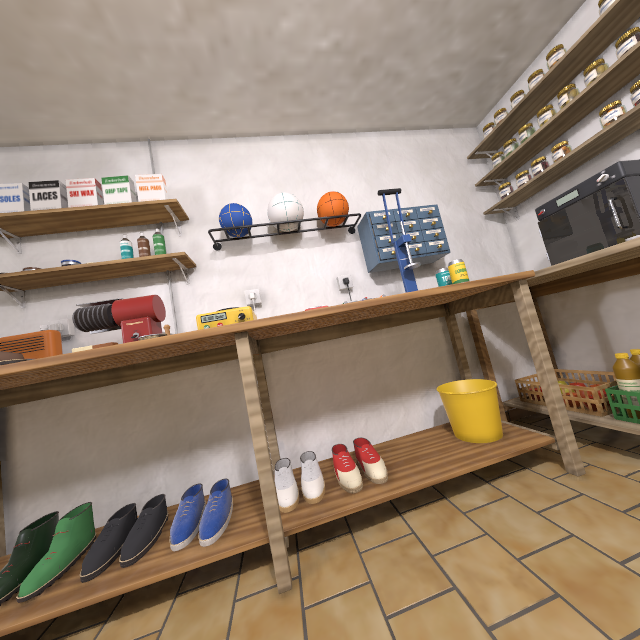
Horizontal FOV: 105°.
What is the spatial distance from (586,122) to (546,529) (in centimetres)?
191.9

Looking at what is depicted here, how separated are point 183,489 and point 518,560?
1385 mm

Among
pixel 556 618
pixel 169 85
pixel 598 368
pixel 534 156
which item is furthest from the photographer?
pixel 534 156

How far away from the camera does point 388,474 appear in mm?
1031

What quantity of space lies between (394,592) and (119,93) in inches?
89.97

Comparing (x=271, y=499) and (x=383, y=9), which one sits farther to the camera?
(x=383, y=9)

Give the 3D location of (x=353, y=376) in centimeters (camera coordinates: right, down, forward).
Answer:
(20.0, 33.8, 146.1)

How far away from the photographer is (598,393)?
1193 millimetres

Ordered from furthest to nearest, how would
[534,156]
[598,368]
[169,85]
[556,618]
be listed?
[534,156] → [598,368] → [169,85] → [556,618]

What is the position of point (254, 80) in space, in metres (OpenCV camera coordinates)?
(-0.338, -1.236, 1.260)

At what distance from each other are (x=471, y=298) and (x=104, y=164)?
7.264 feet

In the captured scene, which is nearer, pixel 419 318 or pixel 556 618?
pixel 556 618

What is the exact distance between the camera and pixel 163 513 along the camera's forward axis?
3.297ft

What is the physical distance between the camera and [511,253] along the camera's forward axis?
177.8 centimetres

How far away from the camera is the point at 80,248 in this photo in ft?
4.324

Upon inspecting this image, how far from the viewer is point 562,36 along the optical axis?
4.338ft

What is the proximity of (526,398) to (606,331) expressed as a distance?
0.565 m

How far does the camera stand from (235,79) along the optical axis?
1.238 meters

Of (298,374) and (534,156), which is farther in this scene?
(534,156)

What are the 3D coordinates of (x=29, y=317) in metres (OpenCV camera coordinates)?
(-1.469, -0.013, 1.235)

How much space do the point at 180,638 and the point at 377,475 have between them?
74.6cm

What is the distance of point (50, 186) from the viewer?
48.45 inches

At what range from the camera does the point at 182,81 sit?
1.200 m
